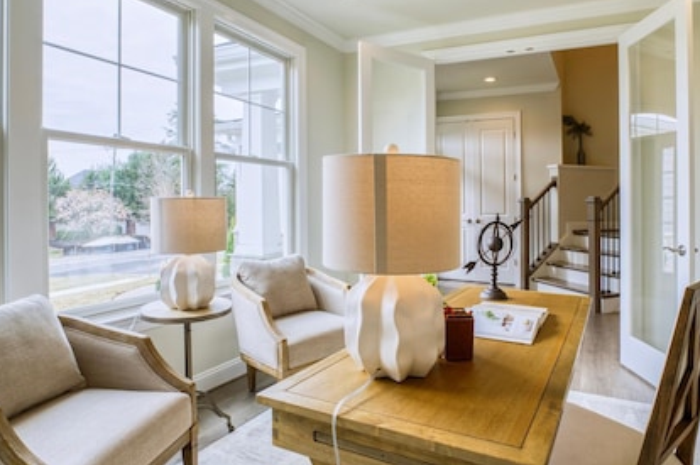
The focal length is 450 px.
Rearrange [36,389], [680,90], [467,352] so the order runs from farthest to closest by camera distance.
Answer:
[680,90]
[36,389]
[467,352]

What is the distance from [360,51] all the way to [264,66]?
0.80m

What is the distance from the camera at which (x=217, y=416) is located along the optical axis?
267 cm

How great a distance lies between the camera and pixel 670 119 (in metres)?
2.60

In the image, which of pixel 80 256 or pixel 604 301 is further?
pixel 604 301

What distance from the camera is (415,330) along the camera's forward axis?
1.08m

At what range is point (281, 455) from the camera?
7.35ft

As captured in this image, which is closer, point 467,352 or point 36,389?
point 467,352

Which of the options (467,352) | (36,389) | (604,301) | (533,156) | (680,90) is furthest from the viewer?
(533,156)

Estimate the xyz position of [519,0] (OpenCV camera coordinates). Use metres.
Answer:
(1.28, -1.73, 3.18)

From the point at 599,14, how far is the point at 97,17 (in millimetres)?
3278

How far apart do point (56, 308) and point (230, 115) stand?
1572mm

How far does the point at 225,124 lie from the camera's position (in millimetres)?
3201

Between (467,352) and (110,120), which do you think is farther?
(110,120)

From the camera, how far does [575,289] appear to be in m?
4.62

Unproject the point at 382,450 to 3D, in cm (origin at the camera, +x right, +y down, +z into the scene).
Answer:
(7, 44, 95)

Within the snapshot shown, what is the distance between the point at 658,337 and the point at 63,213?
3.52 metres

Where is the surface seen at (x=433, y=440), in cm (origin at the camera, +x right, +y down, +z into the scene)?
(16, 39, 86)

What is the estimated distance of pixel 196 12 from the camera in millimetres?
2883

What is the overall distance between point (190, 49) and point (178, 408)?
214cm

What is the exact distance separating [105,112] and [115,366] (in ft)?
4.46

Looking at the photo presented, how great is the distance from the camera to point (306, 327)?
9.00 ft

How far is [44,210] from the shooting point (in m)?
2.23
